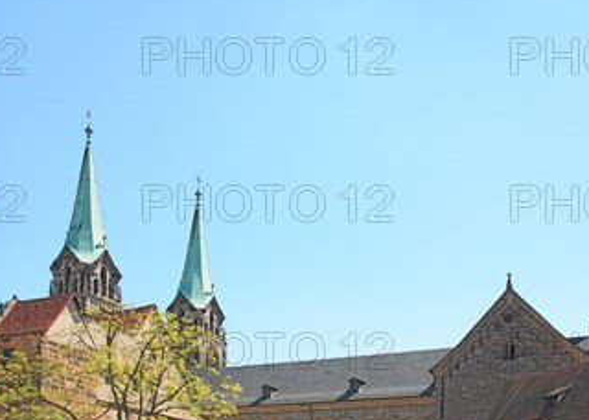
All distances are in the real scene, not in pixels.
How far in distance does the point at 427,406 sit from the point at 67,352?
29411mm

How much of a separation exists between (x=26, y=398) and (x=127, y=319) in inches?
224

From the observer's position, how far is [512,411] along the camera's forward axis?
2417 inches

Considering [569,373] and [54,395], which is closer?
[54,395]

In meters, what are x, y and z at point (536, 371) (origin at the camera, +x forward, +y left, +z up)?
(68.57, -14.10, -9.37)

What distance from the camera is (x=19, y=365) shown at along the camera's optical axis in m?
40.4

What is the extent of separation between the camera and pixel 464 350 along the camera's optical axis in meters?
71.3

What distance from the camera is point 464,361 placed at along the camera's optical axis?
7106cm

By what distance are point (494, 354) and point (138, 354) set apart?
33.5m

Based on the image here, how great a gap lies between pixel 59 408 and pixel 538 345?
3779cm

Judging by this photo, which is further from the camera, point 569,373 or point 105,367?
point 569,373

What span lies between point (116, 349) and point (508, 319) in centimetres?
3475

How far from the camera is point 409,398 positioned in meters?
75.6

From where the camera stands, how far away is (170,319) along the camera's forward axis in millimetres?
40023

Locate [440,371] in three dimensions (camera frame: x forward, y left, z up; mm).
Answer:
(71554, -8876, -9767)

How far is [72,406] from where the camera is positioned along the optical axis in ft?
134

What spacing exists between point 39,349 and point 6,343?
2.14 metres

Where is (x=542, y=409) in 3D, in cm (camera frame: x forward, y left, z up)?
(5933, -1250, -1008)

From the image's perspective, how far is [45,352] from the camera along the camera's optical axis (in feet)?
173

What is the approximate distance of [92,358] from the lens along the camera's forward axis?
39.5m
